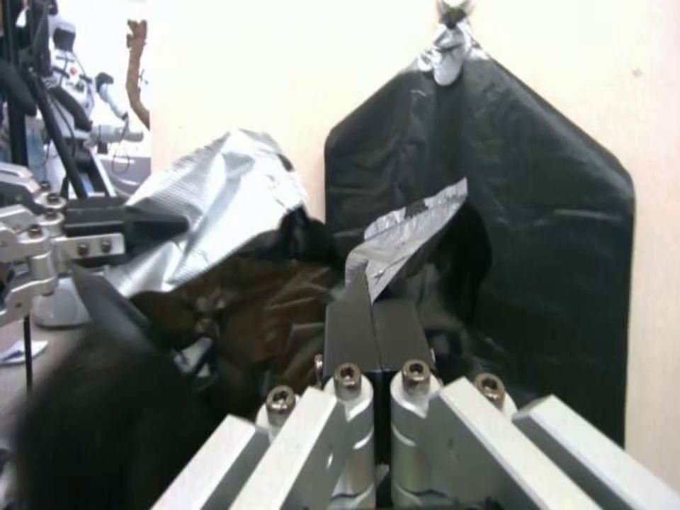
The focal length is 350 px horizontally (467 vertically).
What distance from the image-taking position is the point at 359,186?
403mm

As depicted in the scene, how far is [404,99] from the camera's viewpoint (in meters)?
0.37

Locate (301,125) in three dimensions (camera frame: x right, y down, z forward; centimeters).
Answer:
(-5.6, -13.7, 48.5)

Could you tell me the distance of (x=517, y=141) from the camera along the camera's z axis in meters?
0.32

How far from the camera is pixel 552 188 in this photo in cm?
31.5

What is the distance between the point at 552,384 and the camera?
1.064ft

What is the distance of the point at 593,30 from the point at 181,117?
0.59 metres

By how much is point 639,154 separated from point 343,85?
0.32m

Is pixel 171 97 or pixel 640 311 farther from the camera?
pixel 171 97

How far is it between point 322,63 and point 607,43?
307 millimetres

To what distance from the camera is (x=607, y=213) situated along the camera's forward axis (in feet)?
0.99

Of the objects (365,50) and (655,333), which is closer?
(655,333)

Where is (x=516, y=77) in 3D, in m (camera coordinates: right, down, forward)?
(0.165, -0.126, 0.326)

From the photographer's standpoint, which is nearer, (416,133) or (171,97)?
(416,133)

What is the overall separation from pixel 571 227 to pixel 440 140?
0.441 feet

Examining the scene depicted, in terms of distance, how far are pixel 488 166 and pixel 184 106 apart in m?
0.51

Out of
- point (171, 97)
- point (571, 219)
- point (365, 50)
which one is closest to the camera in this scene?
point (571, 219)

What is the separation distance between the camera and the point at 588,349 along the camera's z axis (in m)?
0.31

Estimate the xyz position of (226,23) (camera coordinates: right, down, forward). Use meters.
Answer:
(-0.178, -0.269, 0.534)

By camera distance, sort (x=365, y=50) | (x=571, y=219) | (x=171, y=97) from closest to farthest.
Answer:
(x=571, y=219)
(x=365, y=50)
(x=171, y=97)

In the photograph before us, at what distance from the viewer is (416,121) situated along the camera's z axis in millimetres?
365

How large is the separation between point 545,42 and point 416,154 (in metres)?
0.14

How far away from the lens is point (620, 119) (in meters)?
0.32
